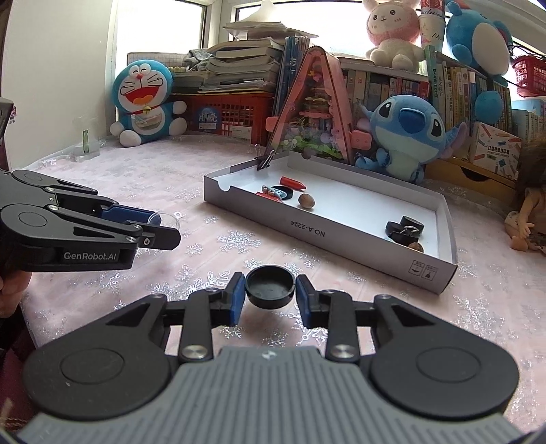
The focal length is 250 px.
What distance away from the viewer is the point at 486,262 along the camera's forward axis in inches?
9.45

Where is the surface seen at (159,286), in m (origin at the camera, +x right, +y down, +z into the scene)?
(-0.090, 0.055, 0.187)

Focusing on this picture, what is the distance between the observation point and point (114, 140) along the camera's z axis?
59.7 centimetres

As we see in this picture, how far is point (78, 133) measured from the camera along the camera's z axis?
49.0 centimetres

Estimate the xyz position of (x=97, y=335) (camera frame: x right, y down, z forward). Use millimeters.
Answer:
(-48, 32, 53)

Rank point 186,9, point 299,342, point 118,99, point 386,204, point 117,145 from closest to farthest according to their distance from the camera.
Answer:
point 299,342, point 386,204, point 118,99, point 117,145, point 186,9

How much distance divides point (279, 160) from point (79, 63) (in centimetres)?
58.0

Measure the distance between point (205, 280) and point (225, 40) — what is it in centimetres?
94.2

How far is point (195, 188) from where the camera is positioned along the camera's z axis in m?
0.354

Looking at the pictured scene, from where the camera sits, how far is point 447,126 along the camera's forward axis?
1.482ft

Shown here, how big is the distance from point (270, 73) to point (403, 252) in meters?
0.500

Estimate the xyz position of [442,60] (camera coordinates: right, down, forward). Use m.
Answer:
(0.390, -0.357, 0.396)

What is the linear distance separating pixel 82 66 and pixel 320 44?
0.677 m

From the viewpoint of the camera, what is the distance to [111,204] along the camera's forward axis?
7.25 inches

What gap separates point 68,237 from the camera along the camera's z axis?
0.316 feet

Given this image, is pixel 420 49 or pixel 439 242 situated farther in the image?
pixel 420 49

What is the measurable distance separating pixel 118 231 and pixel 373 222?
11.17 inches

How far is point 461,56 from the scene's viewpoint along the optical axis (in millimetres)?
358

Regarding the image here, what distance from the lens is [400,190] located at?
385mm

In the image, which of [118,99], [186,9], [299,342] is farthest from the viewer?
[186,9]

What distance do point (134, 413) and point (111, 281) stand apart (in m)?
0.185

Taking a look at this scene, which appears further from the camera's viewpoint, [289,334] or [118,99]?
[118,99]

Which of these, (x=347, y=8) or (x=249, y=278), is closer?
(x=249, y=278)
